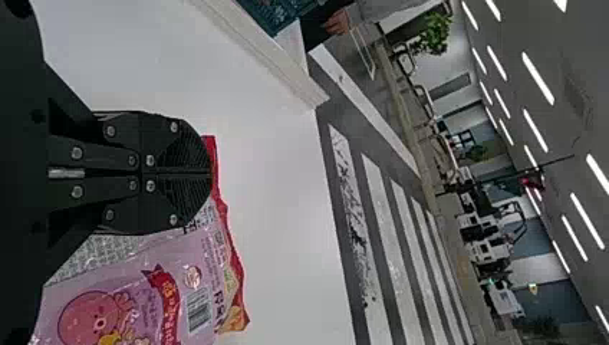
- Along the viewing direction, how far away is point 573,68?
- 440.5cm
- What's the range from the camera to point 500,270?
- 861.2cm
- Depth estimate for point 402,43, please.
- 864.0cm
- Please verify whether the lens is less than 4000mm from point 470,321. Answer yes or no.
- no
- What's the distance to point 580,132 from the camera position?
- 507.7cm
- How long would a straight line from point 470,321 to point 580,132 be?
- 368.1cm
